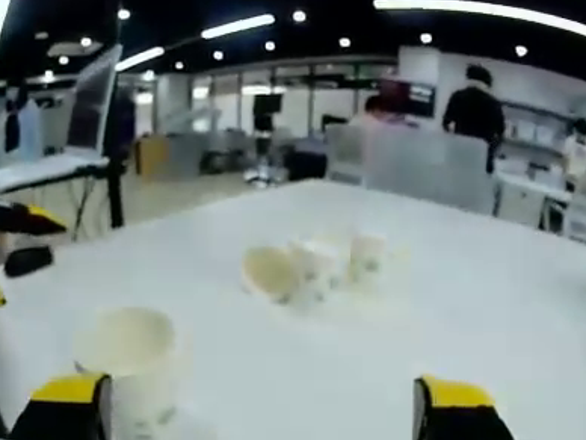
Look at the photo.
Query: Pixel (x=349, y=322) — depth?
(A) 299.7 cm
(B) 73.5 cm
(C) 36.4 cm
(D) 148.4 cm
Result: (C)
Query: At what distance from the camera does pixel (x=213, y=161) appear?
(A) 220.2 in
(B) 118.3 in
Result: (A)
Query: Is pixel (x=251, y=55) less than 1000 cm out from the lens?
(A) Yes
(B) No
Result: (A)
